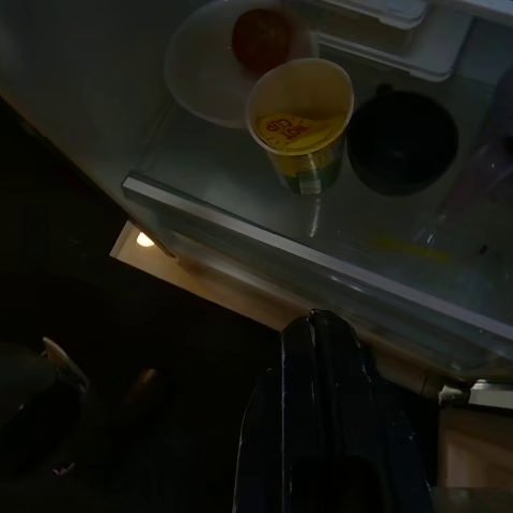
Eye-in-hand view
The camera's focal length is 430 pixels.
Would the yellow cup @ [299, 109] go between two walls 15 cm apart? yep
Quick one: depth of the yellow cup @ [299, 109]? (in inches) roughly 15.0 in
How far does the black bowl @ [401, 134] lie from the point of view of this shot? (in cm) roughly 38.3 cm
